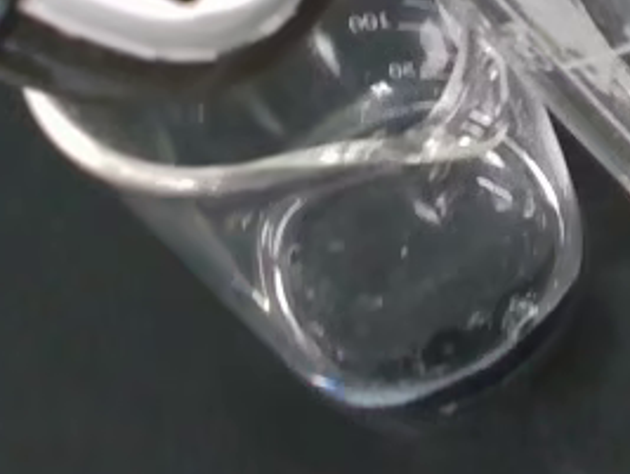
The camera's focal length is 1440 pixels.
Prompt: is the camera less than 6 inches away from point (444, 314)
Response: nope

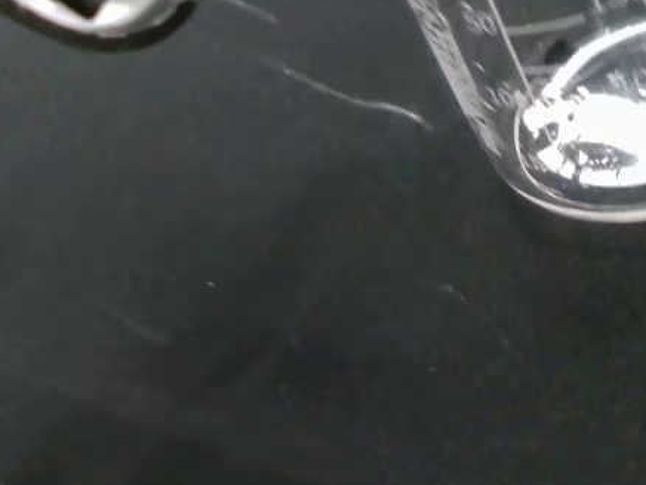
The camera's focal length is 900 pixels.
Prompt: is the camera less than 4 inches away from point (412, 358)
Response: nope

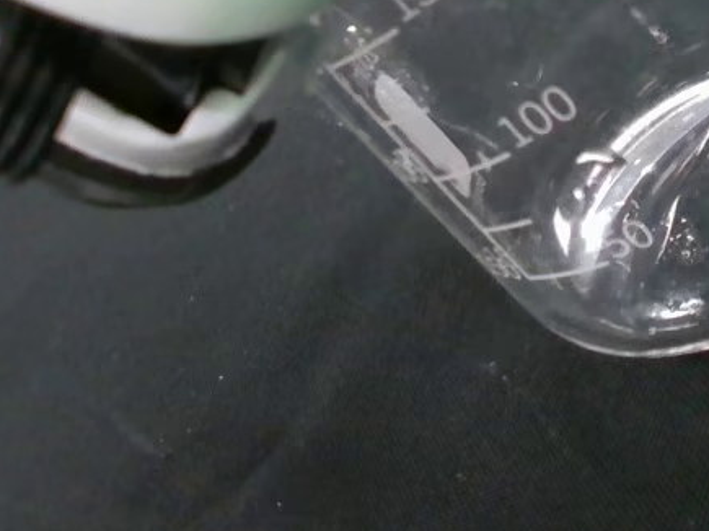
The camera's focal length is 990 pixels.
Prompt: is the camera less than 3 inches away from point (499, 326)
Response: nope

